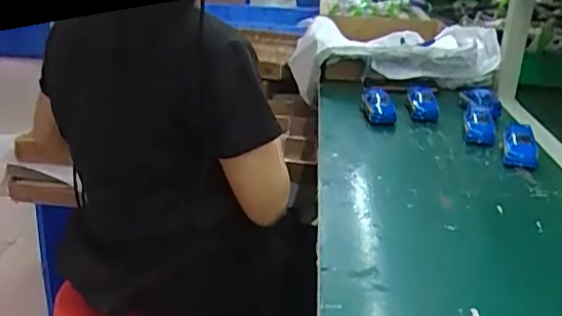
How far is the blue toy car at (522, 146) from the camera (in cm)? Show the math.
Edges: (520, 123), (520, 167)
True size ≈ 7.2 cm
Size in the image = 167 − 123 = 44 px
Focal length ≈ 600 px
Depth = focal length × true size ÷ size in the image = 600 × 7.2 ÷ 44 = 98.2 cm
